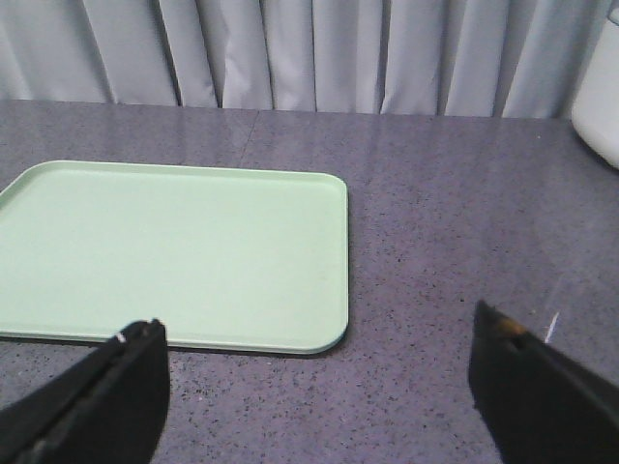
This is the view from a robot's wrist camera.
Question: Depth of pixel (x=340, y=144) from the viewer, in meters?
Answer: Approx. 0.660 meters

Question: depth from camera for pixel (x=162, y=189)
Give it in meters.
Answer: Approx. 0.545 meters

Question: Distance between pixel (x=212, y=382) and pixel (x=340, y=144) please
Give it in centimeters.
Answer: Approx. 40.2 centimeters

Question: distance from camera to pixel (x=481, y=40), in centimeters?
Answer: Approx. 66.7 centimeters

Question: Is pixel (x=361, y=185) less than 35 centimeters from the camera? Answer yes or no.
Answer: No

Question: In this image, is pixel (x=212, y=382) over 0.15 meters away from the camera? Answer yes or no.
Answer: Yes

